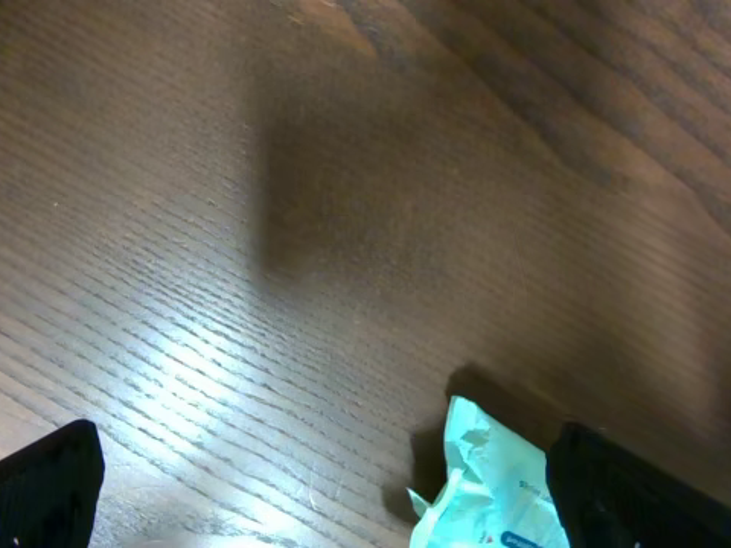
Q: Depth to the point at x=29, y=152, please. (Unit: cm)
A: That's 17.0 cm.
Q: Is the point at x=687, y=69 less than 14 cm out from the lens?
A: No
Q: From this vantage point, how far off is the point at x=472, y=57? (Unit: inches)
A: 7.2 in or so.
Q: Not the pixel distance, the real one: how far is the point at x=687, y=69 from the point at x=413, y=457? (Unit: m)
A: About 0.179 m apart.
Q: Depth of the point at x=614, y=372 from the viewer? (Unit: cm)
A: 20.3 cm or so.
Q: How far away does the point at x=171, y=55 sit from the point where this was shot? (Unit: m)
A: Approximately 0.171 m.
